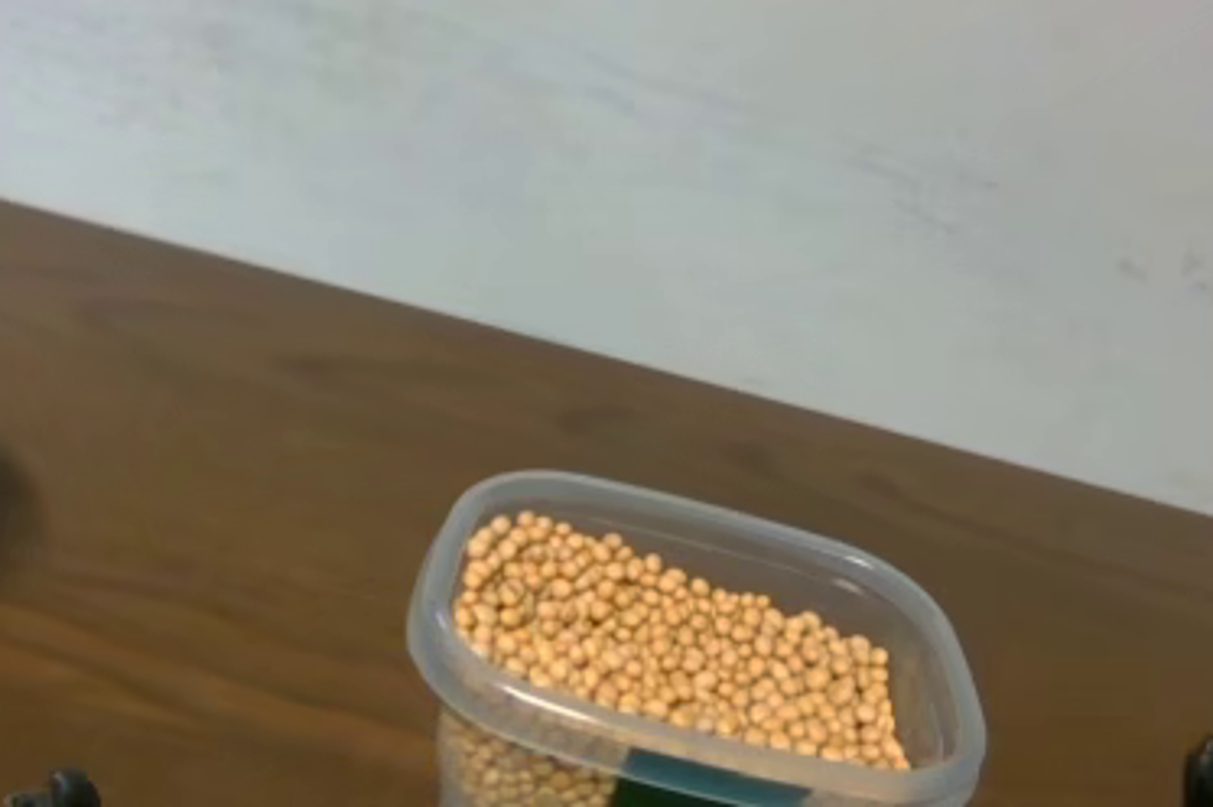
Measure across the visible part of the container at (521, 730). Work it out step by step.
Real span: about 14.7 cm
Edge pixels: (409, 629), (976, 771)
Span in pixels = sqrt((976 - 409)^2 + (771 - 629)^2) = 585 px
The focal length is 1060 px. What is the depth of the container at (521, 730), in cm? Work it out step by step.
Distance = focal length * real span / span in pixels = 1060 * 14.7 / 585 = 26.6 cm
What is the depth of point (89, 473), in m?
0.403
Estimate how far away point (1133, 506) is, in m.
0.648
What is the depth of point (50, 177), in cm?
57.7
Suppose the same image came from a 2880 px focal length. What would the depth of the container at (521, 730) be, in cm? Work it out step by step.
Distance = focal length * real span / span in pixels = 2880 * 14.7 / 585 = 72.4 cm
